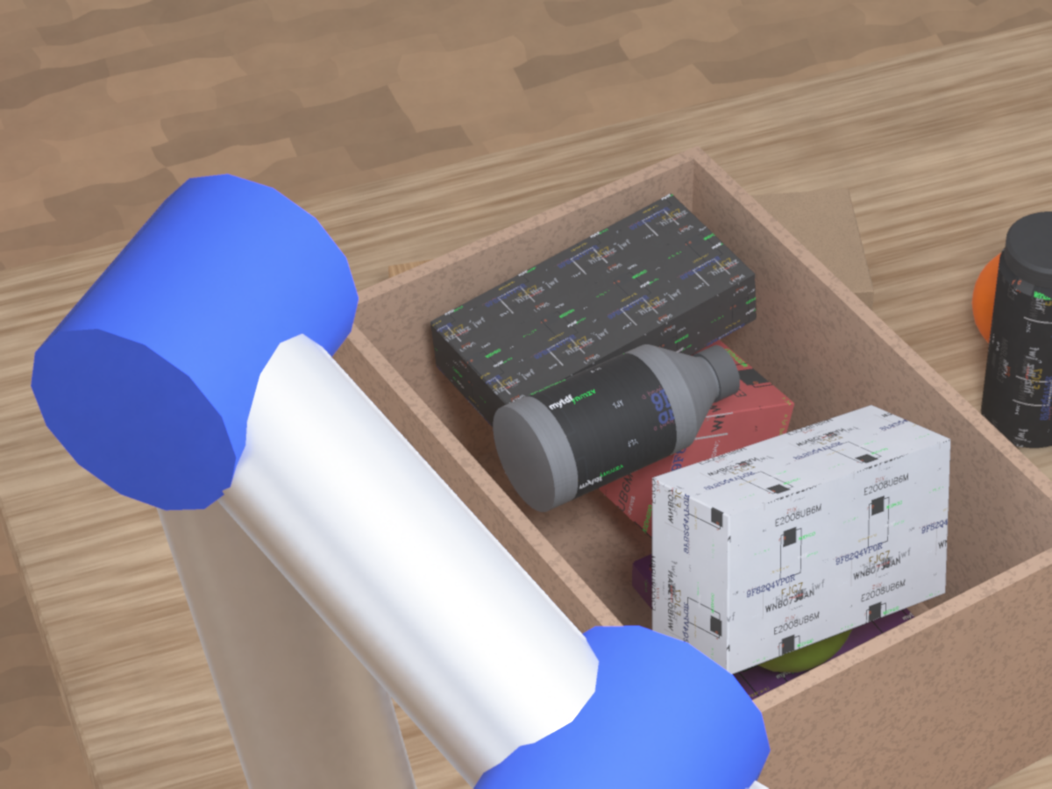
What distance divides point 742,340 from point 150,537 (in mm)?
375

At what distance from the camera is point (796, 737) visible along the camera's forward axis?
69.49 inches

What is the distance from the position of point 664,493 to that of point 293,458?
49.3 cm

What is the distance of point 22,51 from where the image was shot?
3.707m

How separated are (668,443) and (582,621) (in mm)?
148

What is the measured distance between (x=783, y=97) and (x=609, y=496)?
1.458 feet

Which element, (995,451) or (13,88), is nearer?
(995,451)

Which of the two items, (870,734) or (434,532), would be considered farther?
(870,734)

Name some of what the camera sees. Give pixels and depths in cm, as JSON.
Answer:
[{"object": "box", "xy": [800, 536], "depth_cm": 179.2}]

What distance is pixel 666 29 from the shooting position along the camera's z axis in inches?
146.79

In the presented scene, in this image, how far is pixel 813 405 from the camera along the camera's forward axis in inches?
79.92

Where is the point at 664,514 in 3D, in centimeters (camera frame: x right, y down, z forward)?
(7.2, 6.3, 179.9)

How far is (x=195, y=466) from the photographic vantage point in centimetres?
134.6

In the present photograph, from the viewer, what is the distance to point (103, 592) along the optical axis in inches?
79.67

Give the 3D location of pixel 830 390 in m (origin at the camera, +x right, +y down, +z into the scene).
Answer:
(0.178, -0.002, 2.004)

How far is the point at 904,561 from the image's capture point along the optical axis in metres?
1.848

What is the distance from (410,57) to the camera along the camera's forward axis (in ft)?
12.126

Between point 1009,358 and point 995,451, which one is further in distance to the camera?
point 1009,358
